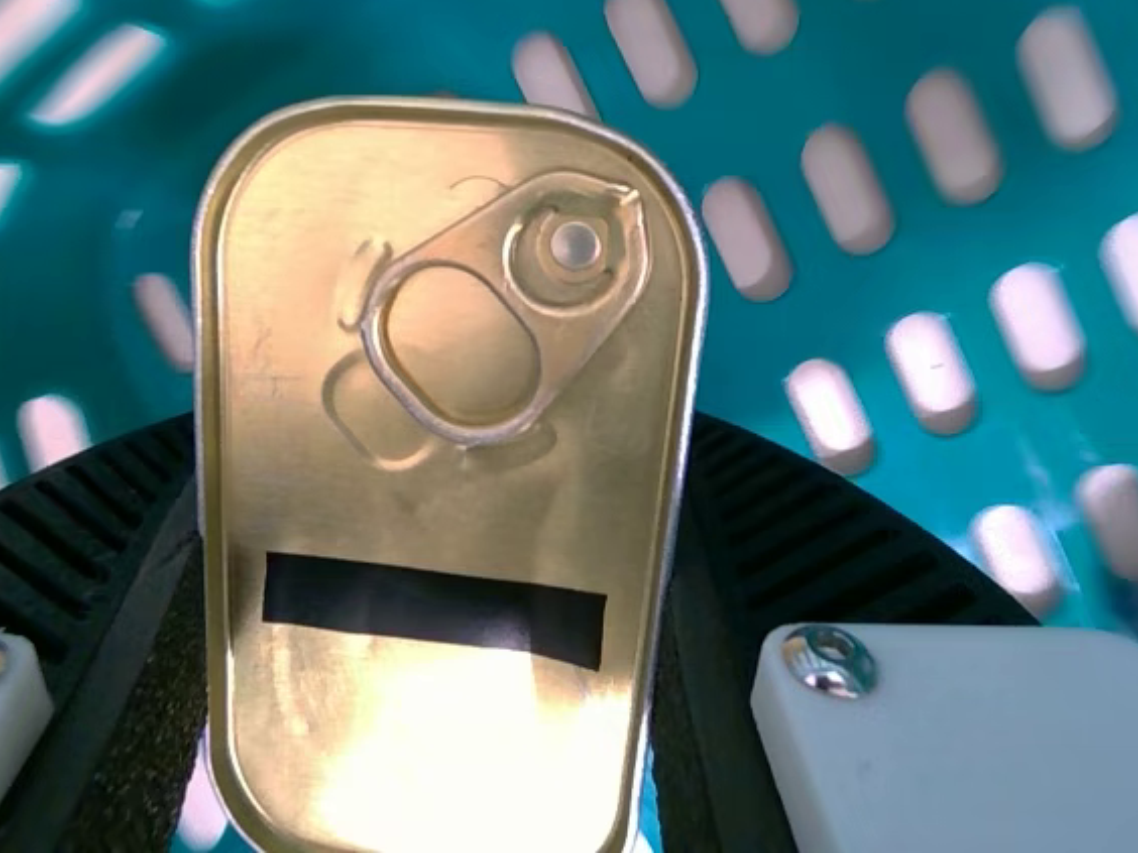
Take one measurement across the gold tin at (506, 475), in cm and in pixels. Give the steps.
Real span ~ 5.8 cm
Endpoints: (200, 475), (685, 475)
Span in pixels = 685 - 200 = 485 px
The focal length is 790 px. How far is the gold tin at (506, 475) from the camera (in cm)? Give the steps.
Depth = focal length * real span / span in pixels = 790 * 5.8 / 485 = 9.4 cm
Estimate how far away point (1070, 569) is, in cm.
13.8
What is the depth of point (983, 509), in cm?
13.9
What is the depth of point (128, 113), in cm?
13.5
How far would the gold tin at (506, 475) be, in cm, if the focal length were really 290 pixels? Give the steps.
Depth = focal length * real span / span in pixels = 290 * 5.8 / 485 = 3.5 cm
